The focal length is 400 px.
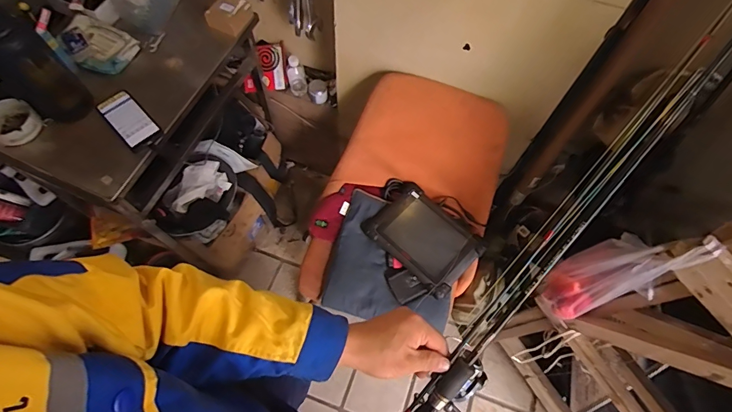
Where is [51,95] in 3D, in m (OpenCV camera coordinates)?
(-0.726, -0.255, 0.931)

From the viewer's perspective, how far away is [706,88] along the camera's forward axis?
92.5 centimetres

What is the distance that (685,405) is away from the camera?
3.121 feet

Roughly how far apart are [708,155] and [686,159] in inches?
1.94

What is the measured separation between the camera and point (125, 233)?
1194 mm

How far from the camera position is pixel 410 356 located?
0.468 metres

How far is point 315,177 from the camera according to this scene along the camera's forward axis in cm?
187.7

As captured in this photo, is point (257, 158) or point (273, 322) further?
point (257, 158)

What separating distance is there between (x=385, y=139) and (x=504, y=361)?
958 mm

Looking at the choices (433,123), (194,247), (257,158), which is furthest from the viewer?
(257,158)

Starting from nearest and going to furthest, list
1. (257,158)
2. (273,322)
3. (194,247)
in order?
1. (273,322)
2. (194,247)
3. (257,158)

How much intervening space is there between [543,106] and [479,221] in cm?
35.9

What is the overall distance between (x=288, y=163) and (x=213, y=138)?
0.611m

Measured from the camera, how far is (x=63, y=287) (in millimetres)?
319

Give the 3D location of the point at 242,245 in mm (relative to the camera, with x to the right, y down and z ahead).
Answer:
(-452, 145, 1470)

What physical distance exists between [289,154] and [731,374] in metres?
1.554

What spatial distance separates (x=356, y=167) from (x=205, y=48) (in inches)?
20.65

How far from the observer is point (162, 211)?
45.27 inches

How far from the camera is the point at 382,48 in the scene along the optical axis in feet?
3.496

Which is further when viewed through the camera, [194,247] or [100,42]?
[194,247]

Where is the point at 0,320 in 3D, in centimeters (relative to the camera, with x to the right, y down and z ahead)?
(-20.9, 6.6, 23.0)

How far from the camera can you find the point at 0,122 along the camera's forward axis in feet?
2.998

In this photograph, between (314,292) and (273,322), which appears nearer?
(273,322)
